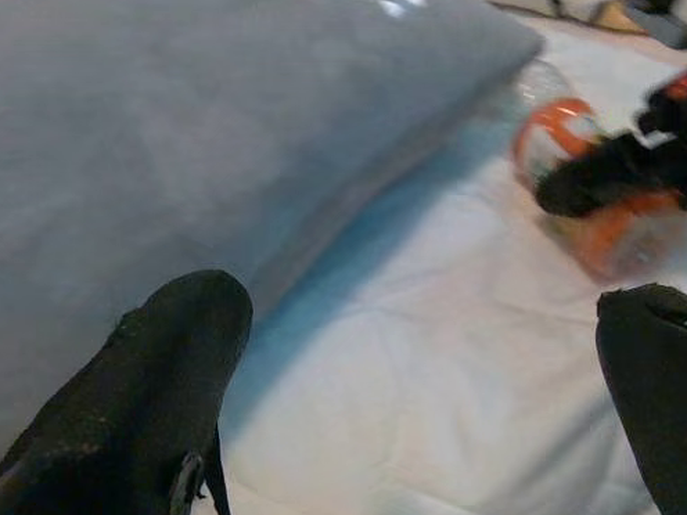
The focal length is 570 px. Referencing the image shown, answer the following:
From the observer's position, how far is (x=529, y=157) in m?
0.334

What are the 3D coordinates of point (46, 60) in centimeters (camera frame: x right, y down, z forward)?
(-11.6, -7.7, 23.0)

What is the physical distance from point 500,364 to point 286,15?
0.194m

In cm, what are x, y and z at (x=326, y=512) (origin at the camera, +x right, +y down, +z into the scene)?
(-0.8, 11.5, 25.7)

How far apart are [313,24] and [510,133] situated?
0.601 ft

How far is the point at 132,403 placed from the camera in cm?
6.5

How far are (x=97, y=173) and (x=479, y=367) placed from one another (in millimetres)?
192

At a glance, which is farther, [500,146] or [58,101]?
[500,146]

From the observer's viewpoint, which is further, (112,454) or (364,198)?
(364,198)

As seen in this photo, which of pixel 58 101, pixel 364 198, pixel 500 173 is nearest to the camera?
pixel 58 101

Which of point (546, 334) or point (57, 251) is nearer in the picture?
point (57, 251)

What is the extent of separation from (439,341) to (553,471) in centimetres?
8.1

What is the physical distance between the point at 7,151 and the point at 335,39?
0.141 meters

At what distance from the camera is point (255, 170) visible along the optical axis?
23.0cm

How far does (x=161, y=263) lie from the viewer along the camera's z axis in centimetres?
20.9

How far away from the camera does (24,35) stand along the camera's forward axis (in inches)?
9.51

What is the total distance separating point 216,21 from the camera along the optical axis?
0.816 ft

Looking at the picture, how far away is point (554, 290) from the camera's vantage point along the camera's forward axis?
30.2 cm

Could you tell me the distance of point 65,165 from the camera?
0.207 metres

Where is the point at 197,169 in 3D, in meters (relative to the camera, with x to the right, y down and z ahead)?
(-0.055, -0.033, 0.220)

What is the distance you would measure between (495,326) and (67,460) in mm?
260

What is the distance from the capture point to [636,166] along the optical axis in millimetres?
257

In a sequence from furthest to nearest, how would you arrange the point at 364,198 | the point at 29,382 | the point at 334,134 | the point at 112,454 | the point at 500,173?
the point at 500,173 → the point at 364,198 → the point at 334,134 → the point at 29,382 → the point at 112,454
